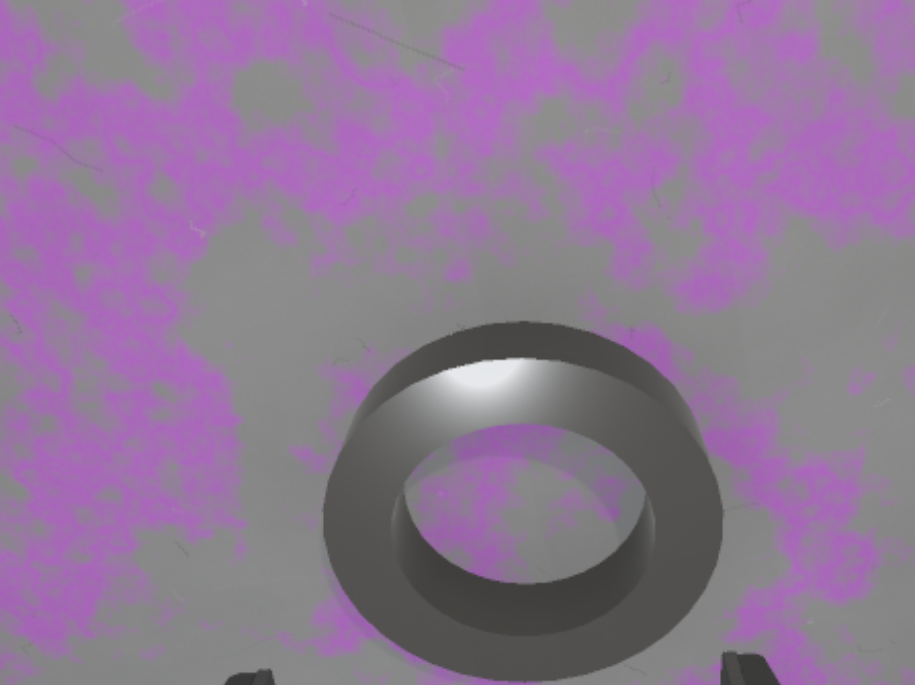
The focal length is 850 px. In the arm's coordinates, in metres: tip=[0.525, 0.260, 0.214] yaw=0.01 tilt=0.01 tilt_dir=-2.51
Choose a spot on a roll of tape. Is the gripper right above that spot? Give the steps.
Roll of tape: at (523, 614)
Where the gripper would land: (520, 319)
Error right in the picture ≈ -0.004 m
Error up in the picture ≈ -0.096 m
Picture right, in the arm's axes = (cos(yaw), sin(yaw)) = (cos(0.01), sin(0.01)) = (1.000, 0.010)
Picture up, in the arm's axes = (-sin(yaw), cos(yaw)) = (-0.010, 1.000)
Move = error right × picture right + error up × picture up = -0.004 × (1.000, 0.010) + (-0.096) × (-0.010, 1.000) = (-0.003, -0.096) m
Target = tip + move = (0.525, 0.260) + (-0.003, -0.096) = (0.522, 0.164) m
Distance to move = √((-0.003)² + (-0.096)²) = 0.096 m
Lined up (within 0.02 m)? 0.096 ≥ 0.02, so no
